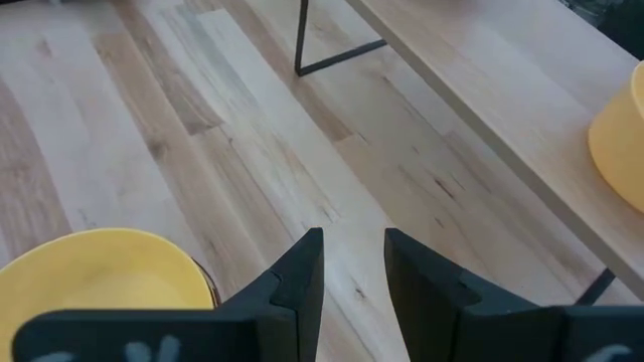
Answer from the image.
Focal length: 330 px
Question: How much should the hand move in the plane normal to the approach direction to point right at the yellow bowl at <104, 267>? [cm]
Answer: left by 14.8 cm, down by 6.6 cm

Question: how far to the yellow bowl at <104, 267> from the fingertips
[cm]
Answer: 18.0 cm

